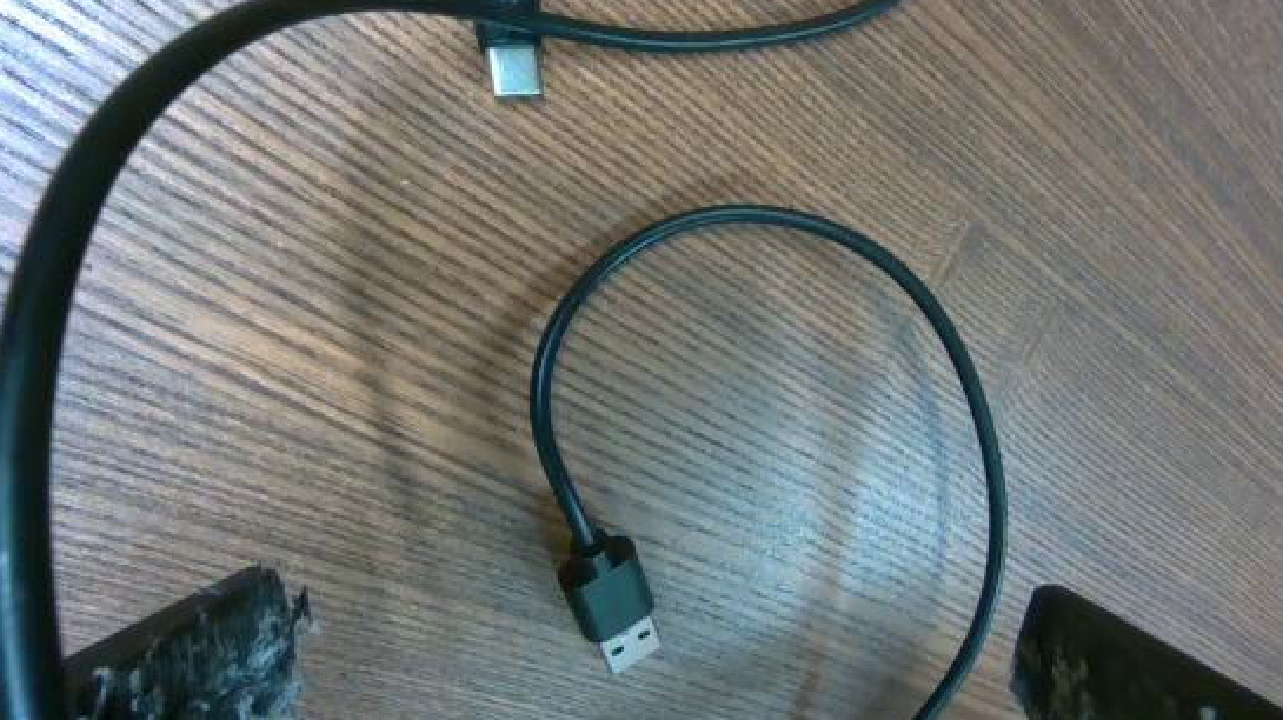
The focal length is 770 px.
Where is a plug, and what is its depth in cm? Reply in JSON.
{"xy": [603, 580], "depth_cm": 14.1}
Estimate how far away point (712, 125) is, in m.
0.14
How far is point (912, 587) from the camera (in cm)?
18.8
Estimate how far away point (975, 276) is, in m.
0.18
